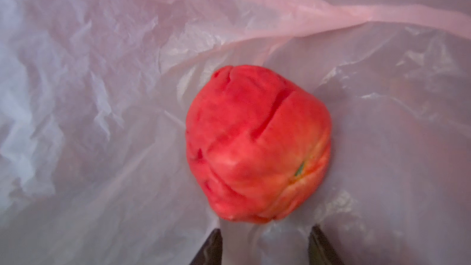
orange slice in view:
False
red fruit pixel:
(259, 144)
